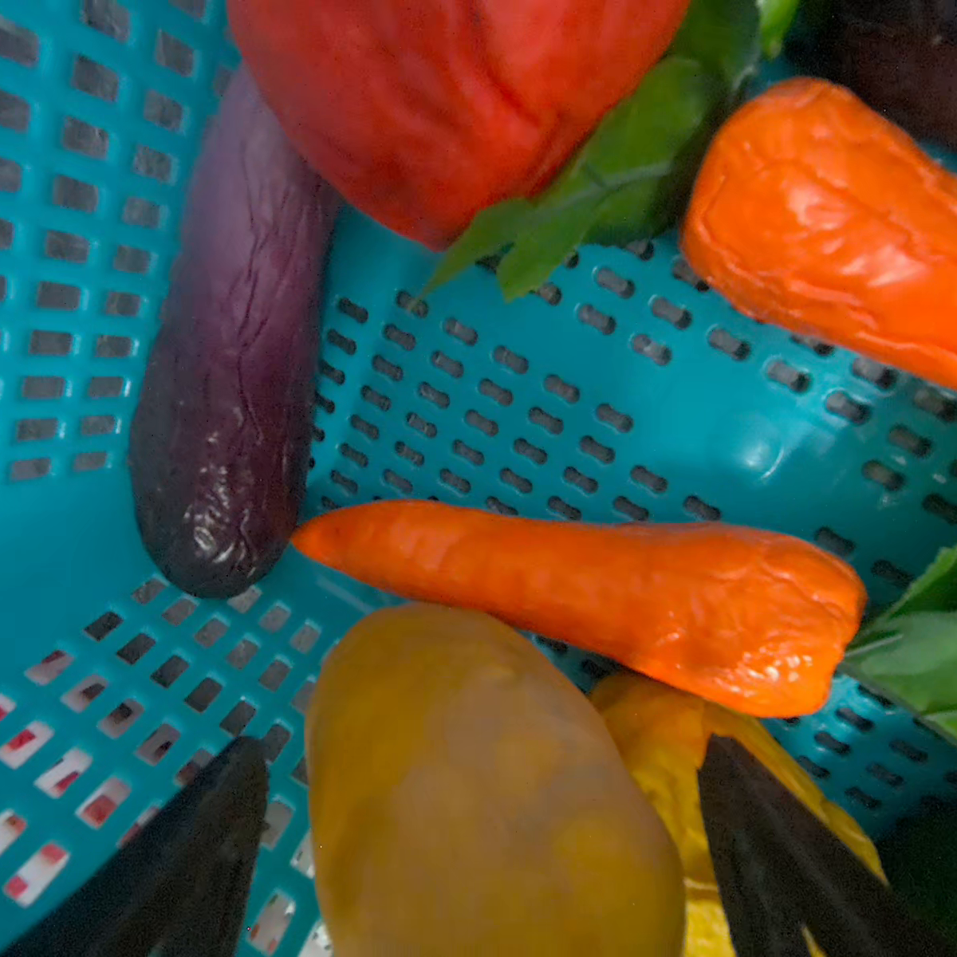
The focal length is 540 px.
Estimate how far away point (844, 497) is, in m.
0.128
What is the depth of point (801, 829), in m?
0.071
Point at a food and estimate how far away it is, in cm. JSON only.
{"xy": [493, 842], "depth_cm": 7.1}
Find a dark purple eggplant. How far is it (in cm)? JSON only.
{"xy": [227, 396], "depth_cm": 12.1}
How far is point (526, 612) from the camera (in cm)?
12.3
